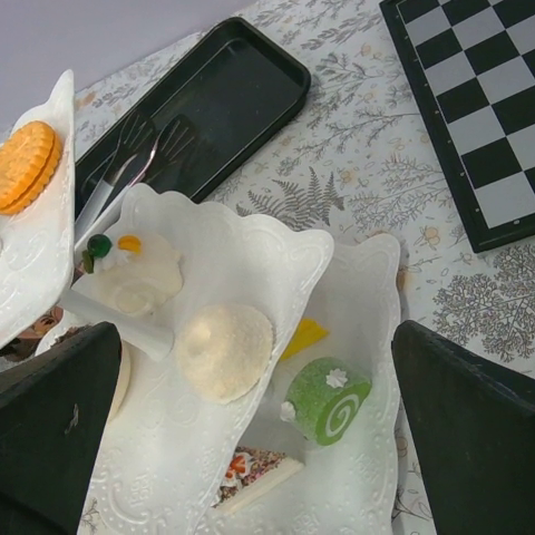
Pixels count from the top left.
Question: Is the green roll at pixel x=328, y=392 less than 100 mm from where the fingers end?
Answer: no

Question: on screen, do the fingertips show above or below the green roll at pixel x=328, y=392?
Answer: above

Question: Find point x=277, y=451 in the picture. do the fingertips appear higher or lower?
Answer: higher

